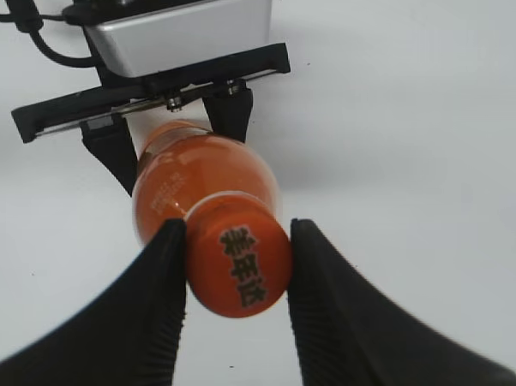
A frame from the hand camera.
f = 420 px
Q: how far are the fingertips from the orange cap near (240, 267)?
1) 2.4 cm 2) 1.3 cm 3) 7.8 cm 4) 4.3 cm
2) 1.3 cm
